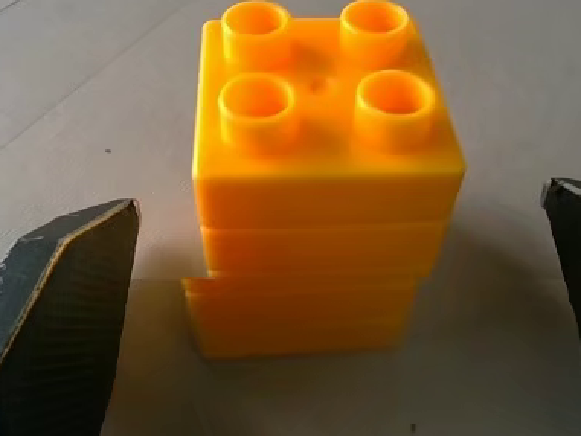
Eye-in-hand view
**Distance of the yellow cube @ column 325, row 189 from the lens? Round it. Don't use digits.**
seven centimetres

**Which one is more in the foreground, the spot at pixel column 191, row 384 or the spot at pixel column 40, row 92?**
the spot at pixel column 191, row 384

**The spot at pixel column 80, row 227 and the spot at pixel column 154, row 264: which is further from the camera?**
the spot at pixel column 154, row 264

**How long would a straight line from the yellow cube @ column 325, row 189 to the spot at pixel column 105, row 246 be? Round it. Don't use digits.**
three centimetres

